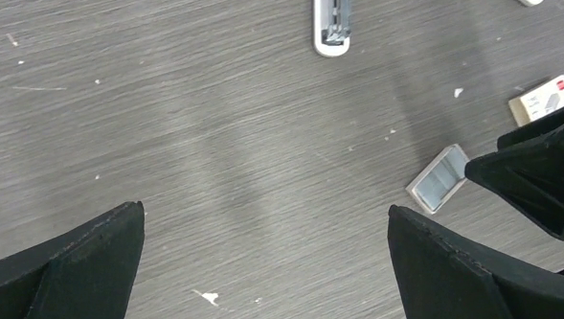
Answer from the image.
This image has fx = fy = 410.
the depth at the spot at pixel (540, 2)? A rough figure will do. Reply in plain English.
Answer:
Along the camera's viewing axis, the spot at pixel (540, 2) is 0.40 meters out.
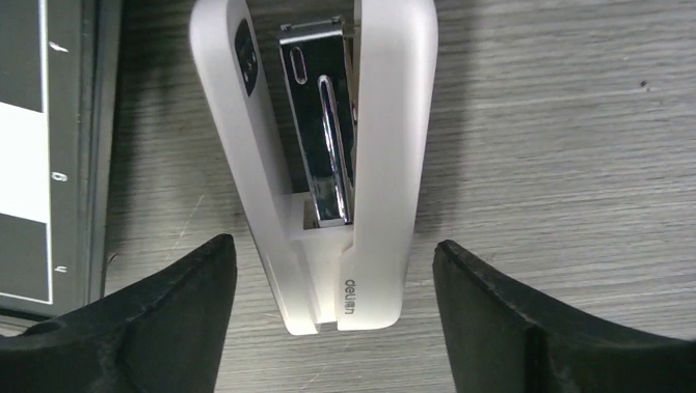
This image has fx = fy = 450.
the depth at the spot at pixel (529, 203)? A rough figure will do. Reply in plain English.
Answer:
Along the camera's viewing axis, the spot at pixel (529, 203) is 0.15 meters out.
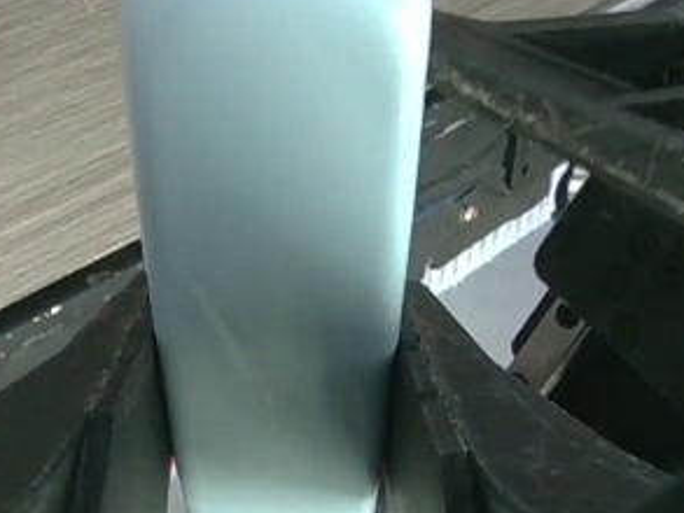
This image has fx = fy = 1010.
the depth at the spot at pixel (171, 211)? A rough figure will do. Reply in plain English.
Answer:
Along the camera's viewing axis, the spot at pixel (171, 211) is 0.10 meters out.
